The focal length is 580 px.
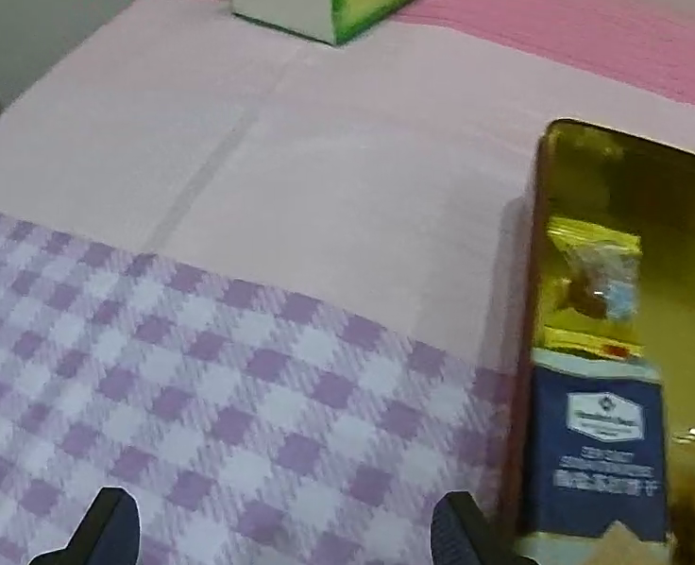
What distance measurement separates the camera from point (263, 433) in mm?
188

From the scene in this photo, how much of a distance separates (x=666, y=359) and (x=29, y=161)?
0.331 m

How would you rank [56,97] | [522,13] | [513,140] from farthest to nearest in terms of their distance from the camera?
[522,13] → [56,97] → [513,140]

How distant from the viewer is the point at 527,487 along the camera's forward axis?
16.5cm

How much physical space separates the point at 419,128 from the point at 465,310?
0.115m

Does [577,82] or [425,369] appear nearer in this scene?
[425,369]

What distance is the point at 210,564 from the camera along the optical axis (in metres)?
0.160

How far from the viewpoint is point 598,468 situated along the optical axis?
0.168m

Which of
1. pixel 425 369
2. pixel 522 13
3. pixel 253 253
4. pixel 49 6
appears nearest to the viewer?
pixel 425 369

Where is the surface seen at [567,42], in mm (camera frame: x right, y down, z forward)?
(157, -171, 366)

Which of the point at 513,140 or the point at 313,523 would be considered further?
the point at 513,140

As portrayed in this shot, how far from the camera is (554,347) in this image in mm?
201

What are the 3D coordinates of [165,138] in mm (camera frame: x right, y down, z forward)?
(-94, -78, 292)

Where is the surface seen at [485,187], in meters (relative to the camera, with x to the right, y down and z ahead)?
(0.065, -0.045, 0.267)

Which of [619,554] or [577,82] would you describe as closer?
[619,554]

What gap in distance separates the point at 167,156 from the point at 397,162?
0.115 metres

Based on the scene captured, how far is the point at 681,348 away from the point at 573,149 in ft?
0.307

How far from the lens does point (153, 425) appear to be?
19.1 cm

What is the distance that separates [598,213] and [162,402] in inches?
8.12

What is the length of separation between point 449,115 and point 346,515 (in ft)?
0.707

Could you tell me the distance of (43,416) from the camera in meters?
0.194

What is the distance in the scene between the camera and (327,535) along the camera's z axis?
6.63 inches

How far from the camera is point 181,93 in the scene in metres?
0.319
